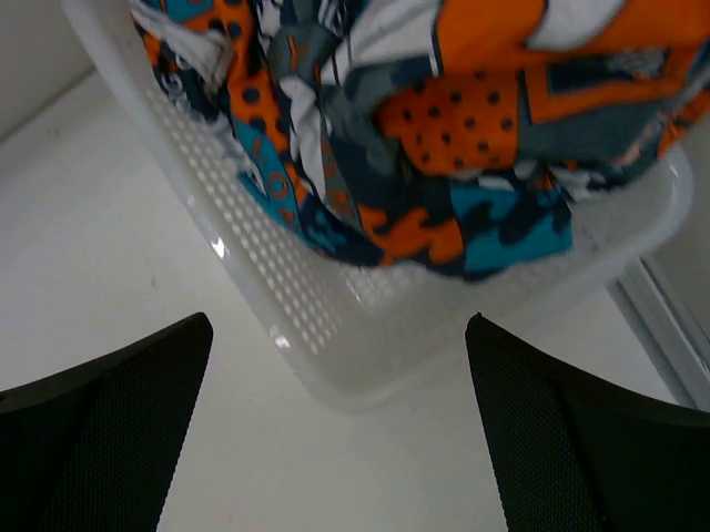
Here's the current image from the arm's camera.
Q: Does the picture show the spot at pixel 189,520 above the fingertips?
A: no
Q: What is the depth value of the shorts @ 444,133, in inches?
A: 8.8 inches
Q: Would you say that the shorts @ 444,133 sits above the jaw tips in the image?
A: yes
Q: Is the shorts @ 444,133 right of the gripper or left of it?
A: right
